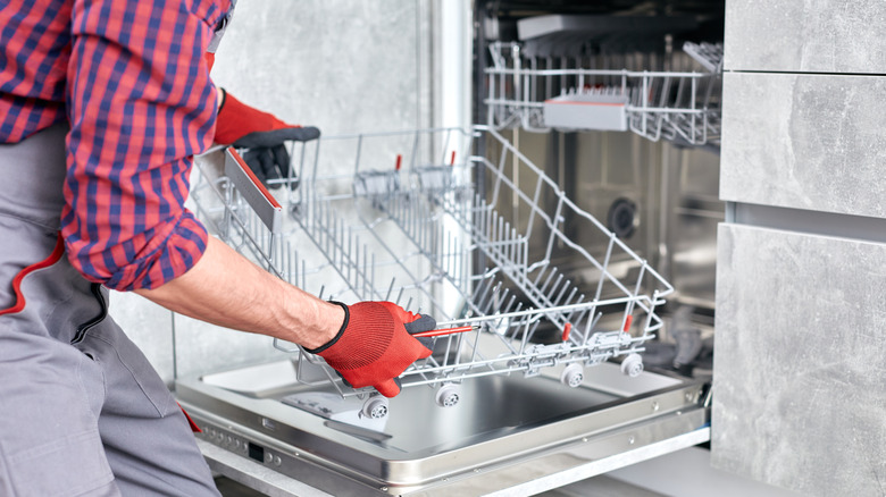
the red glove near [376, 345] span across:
0.3 feet.
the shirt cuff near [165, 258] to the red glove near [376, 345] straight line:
0.9 feet.
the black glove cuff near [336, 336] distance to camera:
5.4 feet.
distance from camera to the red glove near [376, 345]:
5.4 feet.
